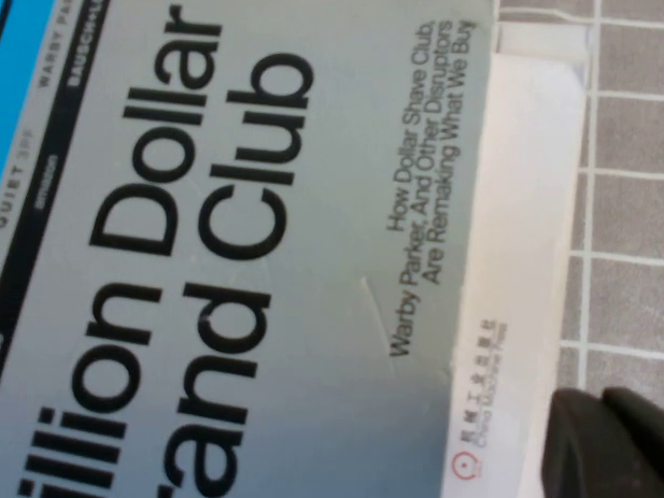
viewer distance to the spot at (x=424, y=418)	13.9 centimeters
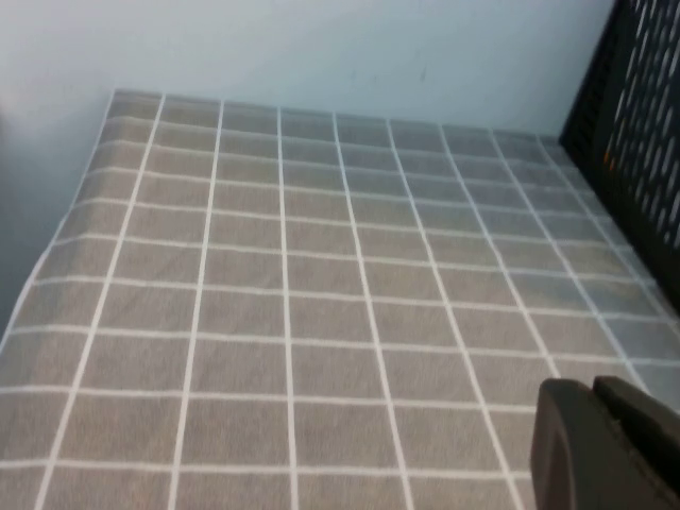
viewer distance to the spot at (x=197, y=168)	48.1 centimeters
